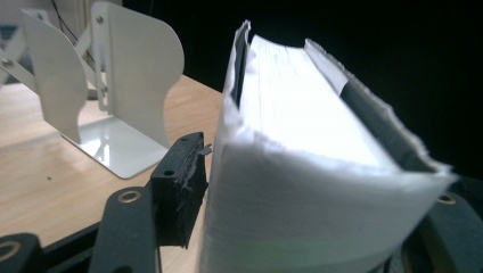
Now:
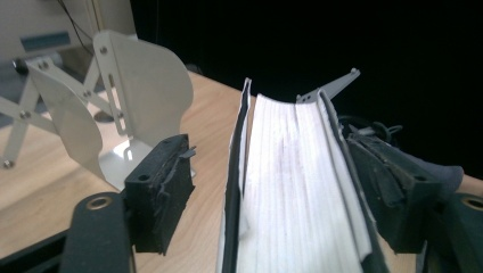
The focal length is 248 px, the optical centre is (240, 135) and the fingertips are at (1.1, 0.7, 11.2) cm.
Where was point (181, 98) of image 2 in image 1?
[170, 72]
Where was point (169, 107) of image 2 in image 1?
[155, 84]
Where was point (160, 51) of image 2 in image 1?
[157, 24]
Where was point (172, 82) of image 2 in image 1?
[164, 56]
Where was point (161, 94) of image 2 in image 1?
[150, 69]
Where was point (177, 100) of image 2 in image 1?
[165, 76]
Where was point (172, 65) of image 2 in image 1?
[168, 39]
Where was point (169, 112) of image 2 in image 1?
[154, 90]
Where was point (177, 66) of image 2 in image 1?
[172, 40]
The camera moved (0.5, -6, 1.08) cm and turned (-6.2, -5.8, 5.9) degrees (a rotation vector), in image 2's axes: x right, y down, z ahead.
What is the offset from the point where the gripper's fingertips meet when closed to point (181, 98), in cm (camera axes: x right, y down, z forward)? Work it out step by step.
Same point in image 1: (170, 72)
Lens distortion: small
Without the rotation = (170, 72) rotated by (6.2, 5.8, -5.9) degrees = (187, 51)
Disparity in y = 51 - 98 = -47 px
Pixels from centre = 51 - 135 = -84 px
Depth = (focal length * move down - pixels from centre * move ahead) / disparity = (248 * (-6) - (-84) * 1.08) / (-47) = (-1488 - (-90.72)) / (-47) = -1397.28 / (-47) = 29.7 cm
Right of the camera ~ -7.1 cm
Down from the camera ~ -4.6 cm
Offset = (right, down, depth) - fingertips = (-7.1, -4.6, 29.7) - (1.1, 0.7, 11.2) = (-8.2, -5.3, 18.5) cm
Between the fingers? no
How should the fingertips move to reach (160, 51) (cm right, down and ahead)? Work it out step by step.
Same point in image 1: (157, 24)
Lens distortion: small
Without the rotation = (157, 24) rotated by (6.2, 5.8, -5.9) degrees = (168, 2)
Disparity in y = 2 - 51 = -49 px
Pixels from centre = 2 - 135 = -133 px
Depth = (focal length * move down - pixels from centre * move ahead) / disparity = (248 * (-6) - (-133) * 1.08) / (-49) = (-1488 - (-143.64)) / (-49) = -1344.36 / (-49) = 27.4 cm
Right of the camera ~ -8.9 cm
Down from the camera ~ -9.4 cm
Offset = (right, down, depth) - fingertips = (-8.9, -9.4, 27.4) - (1.1, 0.7, 11.2) = (-10.0, -10.1, 16.2) cm
Between the fingers? no
